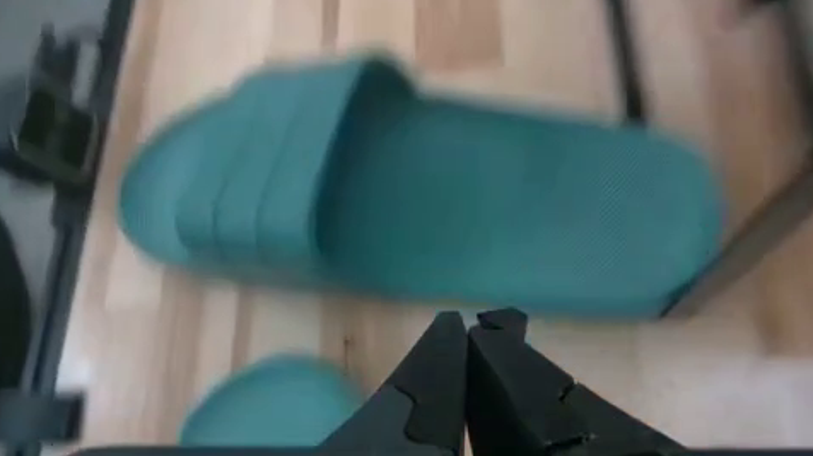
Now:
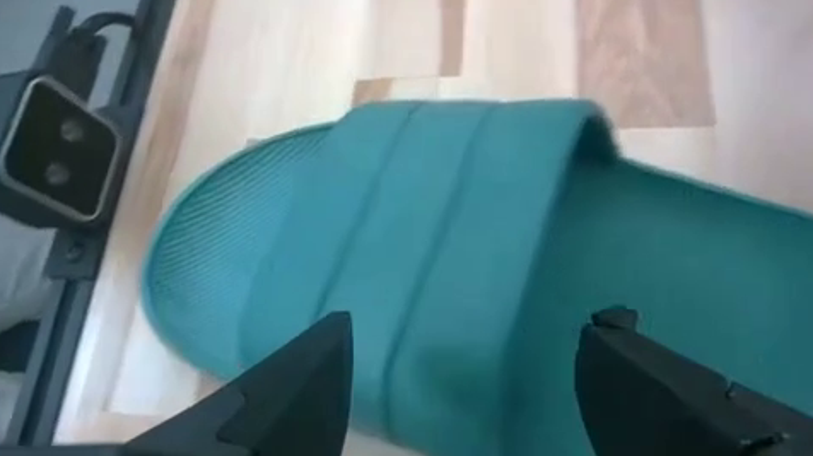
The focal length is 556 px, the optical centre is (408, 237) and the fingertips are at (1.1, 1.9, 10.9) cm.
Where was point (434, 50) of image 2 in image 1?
[318, 28]
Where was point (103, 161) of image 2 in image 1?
[84, 134]
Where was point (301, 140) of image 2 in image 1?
[213, 110]
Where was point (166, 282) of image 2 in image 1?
[134, 209]
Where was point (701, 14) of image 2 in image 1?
out of view
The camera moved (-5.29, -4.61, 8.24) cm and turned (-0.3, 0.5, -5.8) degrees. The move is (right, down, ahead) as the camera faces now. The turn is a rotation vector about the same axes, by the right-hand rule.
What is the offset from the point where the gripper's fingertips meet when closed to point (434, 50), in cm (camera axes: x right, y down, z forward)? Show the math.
In image 1: (318, 28)
Lens distortion: small
With the camera's turn undone = (318, 28) rotated by (0.3, -0.5, 5.8) degrees = (335, 16)
Parallax in x = 335 − 434 = -99 px
Pixels from centre = 335 − 408 = -73 px
Depth = (focal length × move right − pixels from centre × move ahead) / parallax = (556 × (-5.29) − (-73) × 8.24) / (-99) = (-2941.24 − (-601.52)) / (-99) = -2339.72 / (-99) = 23.6 cm
Right of the camera = (x − centre x) × depth / focal length = (434 − 408) × 23.6 / 556 = 1.1 cm
Down from the camera = (y − centre y) × depth / focal length = (50 − 237) × 23.6 / 556 = -7.9 cm
Offset = (right, down, depth) − fingertips = (1.1, -7.9, 23.6) − (1.1, 1.9, 10.9) = (0.0, -9.8, 12.7) cm
Would closing now pinch that exact spot? no
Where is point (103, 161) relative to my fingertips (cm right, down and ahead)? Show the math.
In image 1: (84, 134)
Lens distortion: small
With the camera's turn undone = (84, 134) rotated by (0.3, -0.5, 5.8) degrees = (89, 98)
Parallax in y = 98 − 161 = -63 px
Pixels from centre = 98 − 237 = -139 px
Depth = (focal length × move down − pixels from centre × move ahead) / parallax = (556 × (-4.61) − (-139) × 8.24) / (-63) = (-2563.16 − (-1145.36)) / (-63) = -1417.8 / (-63) = 22.5 cm
Right of the camera = (x − centre x) × depth / focal length = (103 − 408) × 22.5 / 556 = -12.3 cm
Down from the camera = (y − centre y) × depth / focal length = (161 − 237) × 22.5 / 556 = -3.1 cm
Offset = (right, down, depth) − fingertips = (-12.3, -3.1, 22.5) − (1.1, 1.9, 10.9) = (-13.4, -5.0, 11.6) cm
Would closing now pinch that exact spot? no
